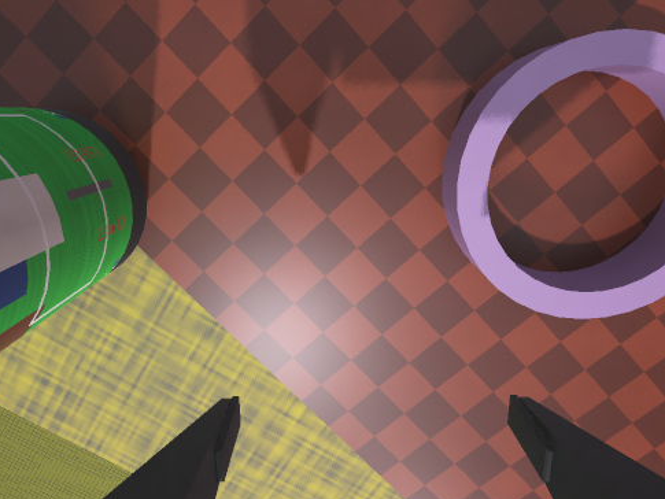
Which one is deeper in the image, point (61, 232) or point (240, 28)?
point (240, 28)
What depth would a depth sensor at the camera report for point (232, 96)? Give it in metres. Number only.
0.189
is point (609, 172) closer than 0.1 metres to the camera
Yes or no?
no
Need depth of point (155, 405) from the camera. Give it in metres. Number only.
0.222
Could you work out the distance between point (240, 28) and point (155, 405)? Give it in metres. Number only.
0.161
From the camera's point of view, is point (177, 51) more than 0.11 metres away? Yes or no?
yes
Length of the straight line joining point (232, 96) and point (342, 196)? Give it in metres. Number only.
0.055
